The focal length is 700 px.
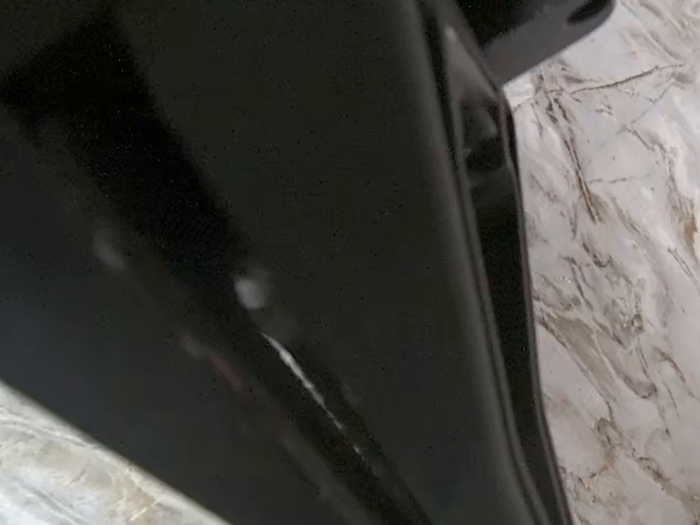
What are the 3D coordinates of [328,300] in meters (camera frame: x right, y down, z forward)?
(-0.001, 0.003, 0.065)

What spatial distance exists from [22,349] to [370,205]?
3.1 centimetres

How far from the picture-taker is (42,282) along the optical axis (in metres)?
0.067

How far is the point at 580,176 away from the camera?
1.285ft

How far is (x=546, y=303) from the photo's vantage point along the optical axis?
14.02 inches

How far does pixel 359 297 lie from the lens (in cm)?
6.4

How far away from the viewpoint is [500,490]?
0.069 meters

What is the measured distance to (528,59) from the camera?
10.7cm

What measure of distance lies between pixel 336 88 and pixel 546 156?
35.7 centimetres

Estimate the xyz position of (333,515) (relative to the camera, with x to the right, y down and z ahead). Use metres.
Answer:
(-0.001, 0.024, 0.071)

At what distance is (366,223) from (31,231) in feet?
0.084

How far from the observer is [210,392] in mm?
68

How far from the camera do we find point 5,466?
1.036 ft

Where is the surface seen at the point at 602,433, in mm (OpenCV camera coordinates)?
(124, 80, 327)

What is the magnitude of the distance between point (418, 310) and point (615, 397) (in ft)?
1.004

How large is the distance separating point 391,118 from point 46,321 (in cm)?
3.3

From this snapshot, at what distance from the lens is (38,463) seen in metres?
0.316
